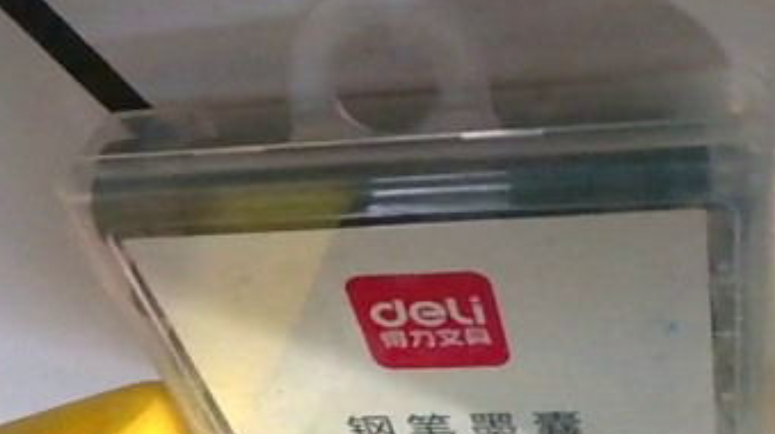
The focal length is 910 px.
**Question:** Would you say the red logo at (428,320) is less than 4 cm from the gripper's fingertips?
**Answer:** Yes

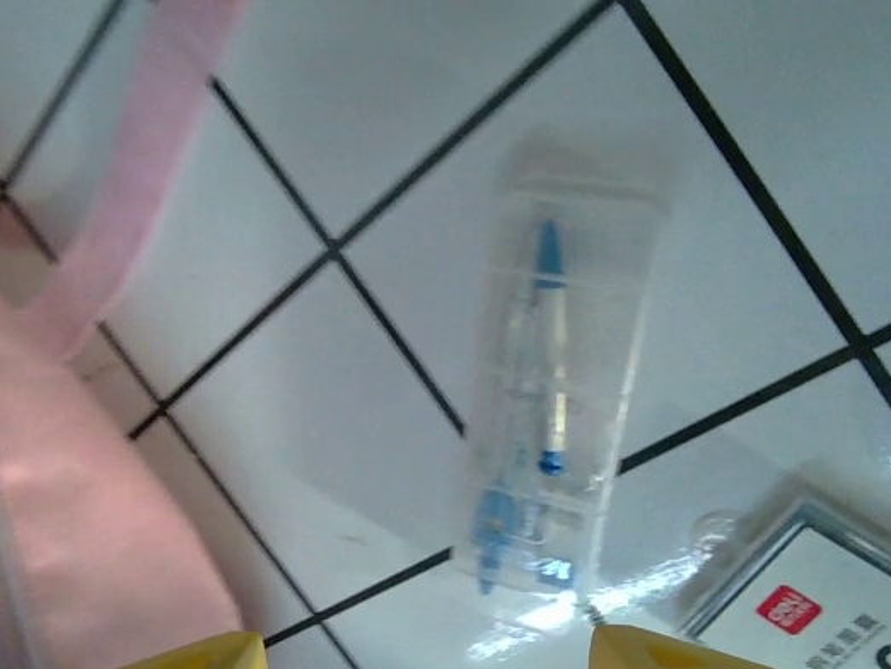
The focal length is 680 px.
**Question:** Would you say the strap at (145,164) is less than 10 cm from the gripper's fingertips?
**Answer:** No

